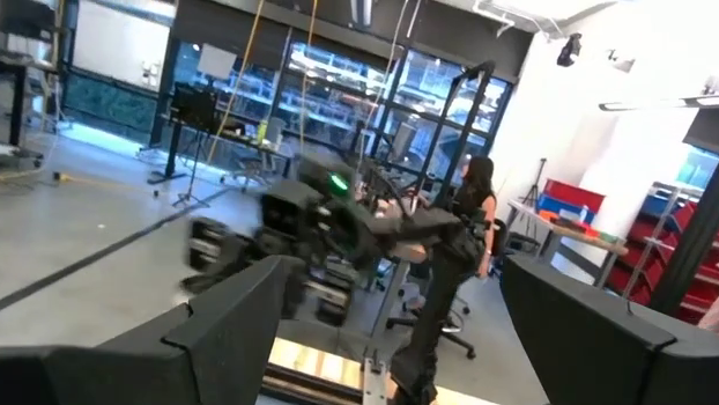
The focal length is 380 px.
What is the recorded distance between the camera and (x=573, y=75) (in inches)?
136.86

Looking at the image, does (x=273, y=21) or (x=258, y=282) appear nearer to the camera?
(x=258, y=282)

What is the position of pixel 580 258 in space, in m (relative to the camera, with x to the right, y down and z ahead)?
(1.971, 0.500, 3.305)

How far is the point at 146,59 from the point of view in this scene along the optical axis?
143.23 inches

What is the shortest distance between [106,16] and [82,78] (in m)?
0.659

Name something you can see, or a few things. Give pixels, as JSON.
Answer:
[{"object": "seated person", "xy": [480, 178]}]

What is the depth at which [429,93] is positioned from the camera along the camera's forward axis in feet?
12.402

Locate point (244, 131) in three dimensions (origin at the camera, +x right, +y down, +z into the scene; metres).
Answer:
(-1.136, -0.701, 3.694)

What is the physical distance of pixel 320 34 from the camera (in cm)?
368.9

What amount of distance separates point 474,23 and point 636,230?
95.97 inches

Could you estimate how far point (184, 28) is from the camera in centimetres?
361.8

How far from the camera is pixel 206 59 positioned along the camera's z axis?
11.931 ft

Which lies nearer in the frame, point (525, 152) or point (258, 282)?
point (258, 282)

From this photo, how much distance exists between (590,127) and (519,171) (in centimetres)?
71.1

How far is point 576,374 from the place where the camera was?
0.247ft

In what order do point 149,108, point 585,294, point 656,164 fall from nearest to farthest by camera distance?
point 585,294 < point 656,164 < point 149,108

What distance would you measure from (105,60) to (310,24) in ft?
6.653

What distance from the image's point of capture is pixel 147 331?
0.204 ft
